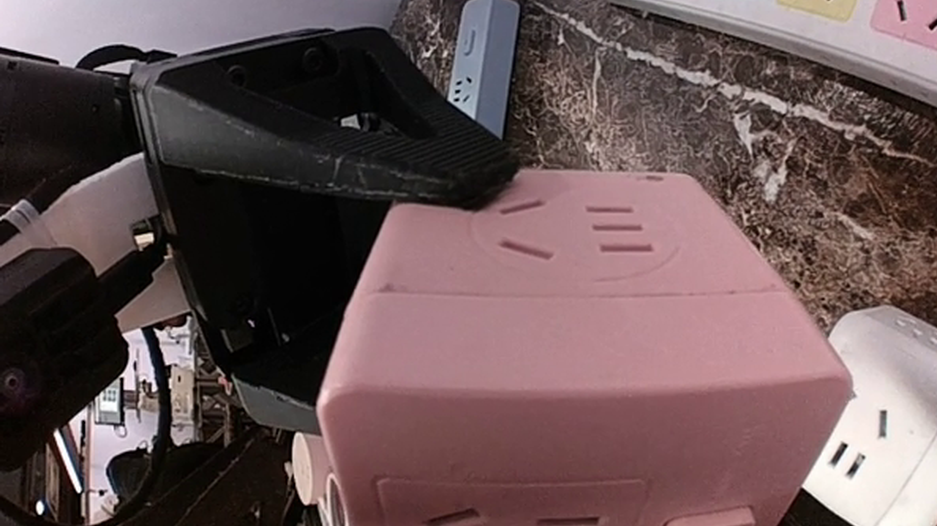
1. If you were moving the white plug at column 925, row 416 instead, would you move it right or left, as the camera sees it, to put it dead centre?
left
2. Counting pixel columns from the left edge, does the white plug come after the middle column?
yes
